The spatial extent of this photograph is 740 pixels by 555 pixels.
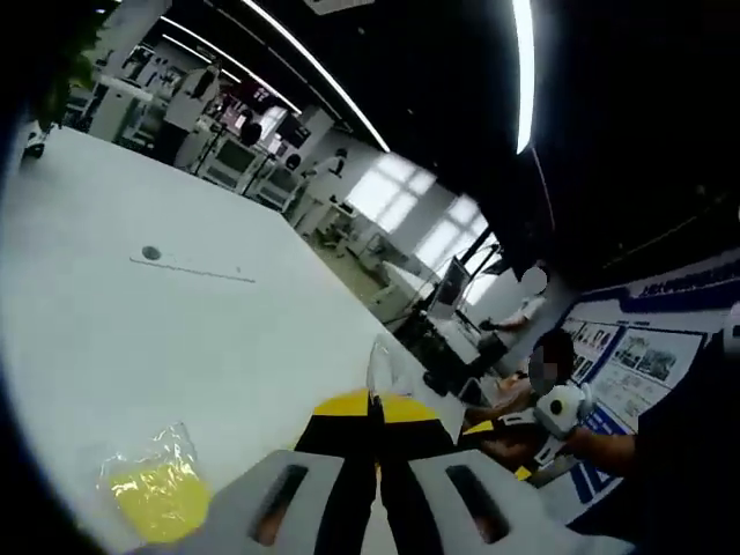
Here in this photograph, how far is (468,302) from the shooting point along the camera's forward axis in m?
4.39

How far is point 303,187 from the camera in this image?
340.5 cm

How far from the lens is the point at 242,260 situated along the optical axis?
53.2cm

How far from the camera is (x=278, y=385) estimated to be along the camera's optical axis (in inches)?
12.47

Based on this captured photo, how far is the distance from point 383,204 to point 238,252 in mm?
5027

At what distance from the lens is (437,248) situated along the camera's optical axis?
486.6 cm

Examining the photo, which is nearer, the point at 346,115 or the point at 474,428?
the point at 474,428

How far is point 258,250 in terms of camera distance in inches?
25.21

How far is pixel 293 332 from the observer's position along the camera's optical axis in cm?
45.7

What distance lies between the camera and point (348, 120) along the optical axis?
206.82 inches

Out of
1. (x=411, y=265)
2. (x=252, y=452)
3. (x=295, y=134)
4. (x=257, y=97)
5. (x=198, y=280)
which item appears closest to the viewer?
(x=252, y=452)

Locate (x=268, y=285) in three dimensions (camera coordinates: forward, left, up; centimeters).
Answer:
(53.6, 24.5, -1.7)

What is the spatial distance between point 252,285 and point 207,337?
0.21 m

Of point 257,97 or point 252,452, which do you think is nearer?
point 252,452

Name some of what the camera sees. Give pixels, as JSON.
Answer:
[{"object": "small round dark disc", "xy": [150, 252]}]

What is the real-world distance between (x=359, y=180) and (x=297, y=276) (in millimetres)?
5362

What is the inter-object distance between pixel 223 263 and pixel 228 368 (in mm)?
276

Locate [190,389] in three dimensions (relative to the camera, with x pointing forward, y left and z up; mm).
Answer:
(202, 213, -129)
